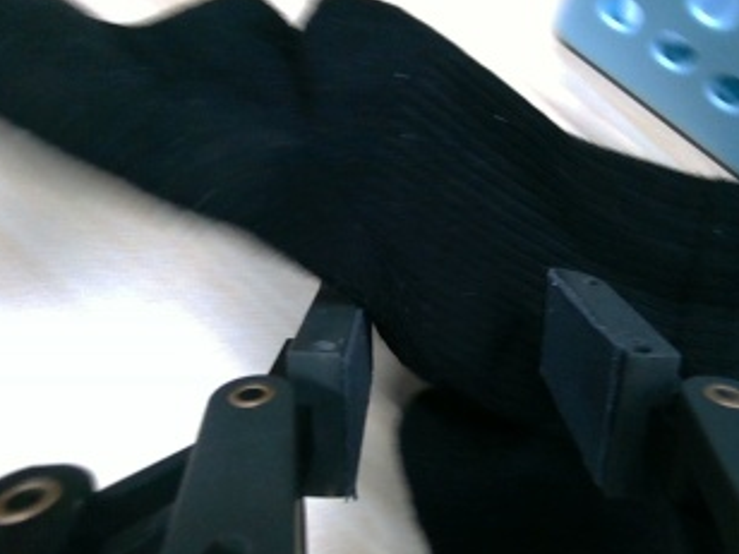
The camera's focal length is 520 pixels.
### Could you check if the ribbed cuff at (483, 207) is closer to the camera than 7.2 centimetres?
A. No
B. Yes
A.

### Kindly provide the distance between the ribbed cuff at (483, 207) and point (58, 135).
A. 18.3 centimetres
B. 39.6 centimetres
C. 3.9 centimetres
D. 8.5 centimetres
D.

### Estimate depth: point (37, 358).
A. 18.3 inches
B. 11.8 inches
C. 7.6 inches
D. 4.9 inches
D.

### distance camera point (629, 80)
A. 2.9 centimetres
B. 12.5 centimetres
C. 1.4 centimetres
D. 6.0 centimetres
B.

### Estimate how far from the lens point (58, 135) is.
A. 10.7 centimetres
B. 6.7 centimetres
A.

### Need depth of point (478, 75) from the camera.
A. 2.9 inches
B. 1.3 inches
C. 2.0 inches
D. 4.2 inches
D.

